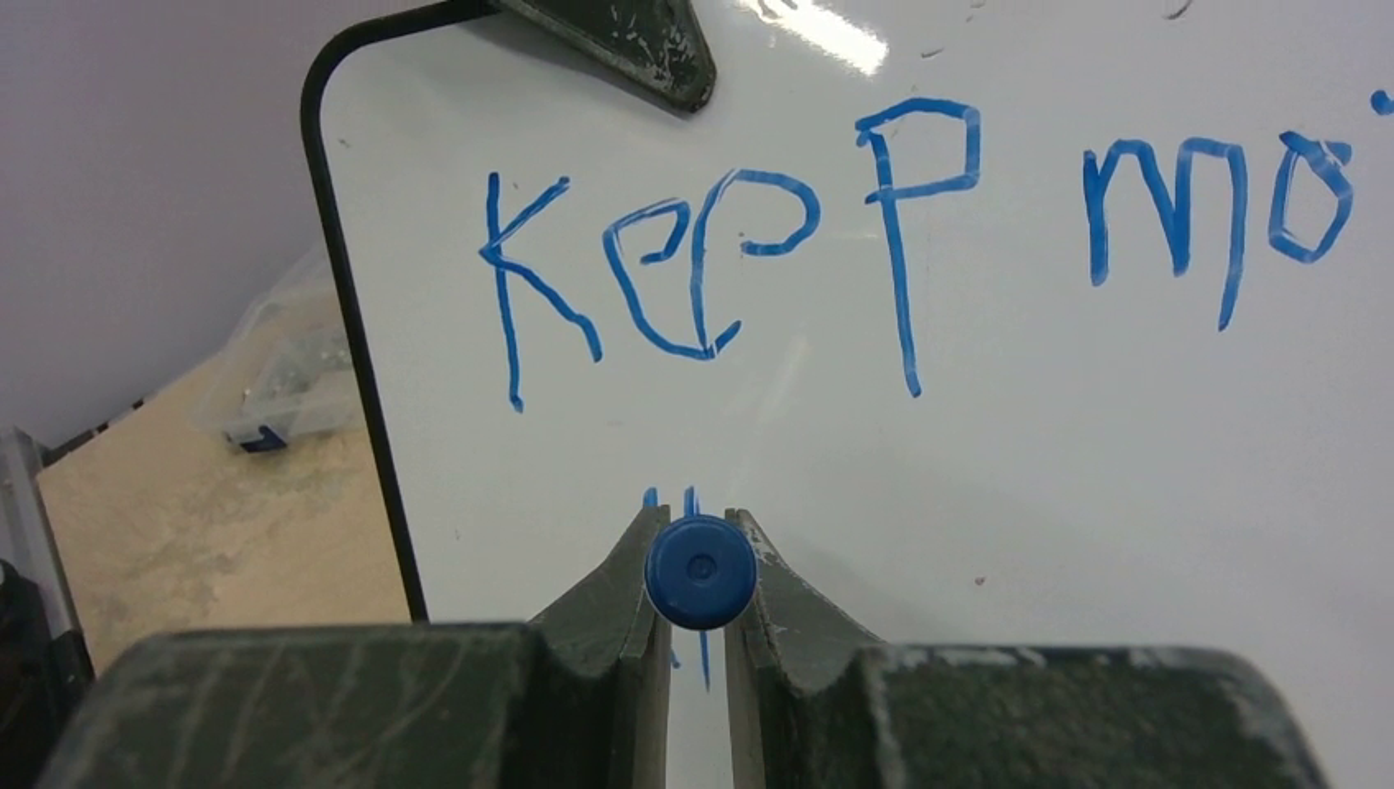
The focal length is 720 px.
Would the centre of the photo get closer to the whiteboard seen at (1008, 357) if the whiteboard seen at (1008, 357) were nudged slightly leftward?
Yes.

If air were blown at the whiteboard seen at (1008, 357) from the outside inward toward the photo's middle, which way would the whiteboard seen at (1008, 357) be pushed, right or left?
Left.

